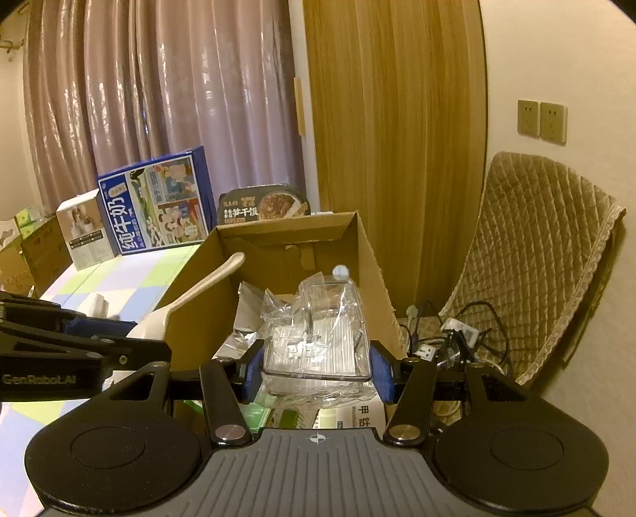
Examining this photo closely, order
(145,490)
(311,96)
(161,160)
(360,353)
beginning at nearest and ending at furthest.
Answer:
1. (145,490)
2. (360,353)
3. (161,160)
4. (311,96)

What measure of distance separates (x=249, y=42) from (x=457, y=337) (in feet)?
5.075

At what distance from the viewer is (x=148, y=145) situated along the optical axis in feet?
4.286

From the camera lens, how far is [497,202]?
63.7cm

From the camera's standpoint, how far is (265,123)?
4.430ft

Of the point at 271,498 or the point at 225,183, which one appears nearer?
the point at 271,498

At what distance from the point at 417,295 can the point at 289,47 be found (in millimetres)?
1297

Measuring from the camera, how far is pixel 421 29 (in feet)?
1.750

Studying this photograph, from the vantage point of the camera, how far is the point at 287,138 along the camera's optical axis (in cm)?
140.2

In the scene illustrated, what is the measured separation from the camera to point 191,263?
0.336 metres

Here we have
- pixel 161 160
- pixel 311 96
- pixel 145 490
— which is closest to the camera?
pixel 145 490

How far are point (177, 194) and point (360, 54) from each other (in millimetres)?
556

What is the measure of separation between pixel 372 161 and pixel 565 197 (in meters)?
0.482

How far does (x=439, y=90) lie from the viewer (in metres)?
0.628

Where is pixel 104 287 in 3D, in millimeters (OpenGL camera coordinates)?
(-485, -28, -556)

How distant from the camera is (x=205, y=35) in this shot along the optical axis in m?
1.082

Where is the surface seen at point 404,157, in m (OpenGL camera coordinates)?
(0.232, 0.311, -0.722)

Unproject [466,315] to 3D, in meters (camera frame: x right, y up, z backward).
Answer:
(0.442, -0.119, -0.799)

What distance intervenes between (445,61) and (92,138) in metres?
1.791

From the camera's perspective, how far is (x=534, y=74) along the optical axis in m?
0.427

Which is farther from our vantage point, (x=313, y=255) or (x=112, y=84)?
(x=112, y=84)

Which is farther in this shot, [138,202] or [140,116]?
[140,116]

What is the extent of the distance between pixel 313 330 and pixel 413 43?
2.566ft
